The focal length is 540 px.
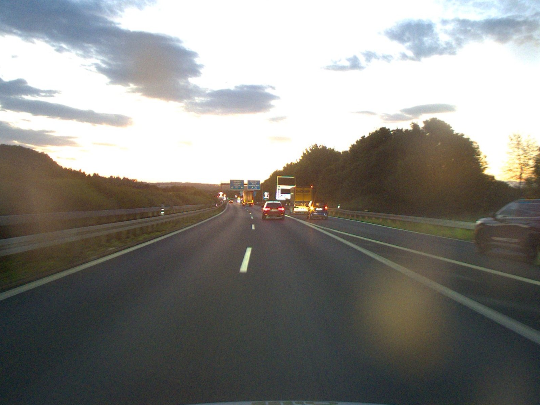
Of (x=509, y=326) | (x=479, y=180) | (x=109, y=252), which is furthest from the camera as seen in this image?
(x=479, y=180)

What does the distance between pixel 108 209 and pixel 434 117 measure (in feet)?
225

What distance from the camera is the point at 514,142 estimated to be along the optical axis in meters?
72.3

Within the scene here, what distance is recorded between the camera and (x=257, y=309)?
7.73 metres

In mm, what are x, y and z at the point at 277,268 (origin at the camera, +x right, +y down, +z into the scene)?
(169, 1438, 12399)

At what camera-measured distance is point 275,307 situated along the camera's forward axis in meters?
7.88

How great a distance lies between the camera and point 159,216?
1153 inches

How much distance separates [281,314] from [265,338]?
48.8 inches

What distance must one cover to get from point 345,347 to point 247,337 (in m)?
1.17

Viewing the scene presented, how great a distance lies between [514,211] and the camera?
51.4 ft

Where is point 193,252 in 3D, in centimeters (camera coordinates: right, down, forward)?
(-229, 144, 1638)

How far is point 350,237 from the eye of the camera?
75.7ft

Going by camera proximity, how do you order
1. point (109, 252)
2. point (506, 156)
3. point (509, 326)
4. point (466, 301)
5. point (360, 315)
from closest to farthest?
point (509, 326) → point (360, 315) → point (466, 301) → point (109, 252) → point (506, 156)

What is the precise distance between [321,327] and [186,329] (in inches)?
63.9

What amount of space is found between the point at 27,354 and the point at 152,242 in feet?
47.1

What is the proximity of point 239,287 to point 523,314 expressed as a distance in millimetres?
4623

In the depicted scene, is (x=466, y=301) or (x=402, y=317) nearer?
(x=402, y=317)

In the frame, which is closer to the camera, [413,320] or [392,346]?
[392,346]

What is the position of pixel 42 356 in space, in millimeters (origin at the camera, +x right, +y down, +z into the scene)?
(-2218, 1431, 5293)

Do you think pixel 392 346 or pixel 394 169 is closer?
pixel 392 346

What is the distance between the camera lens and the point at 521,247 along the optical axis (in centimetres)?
1493

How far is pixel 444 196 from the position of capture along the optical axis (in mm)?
65918

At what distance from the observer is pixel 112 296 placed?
29.1 ft
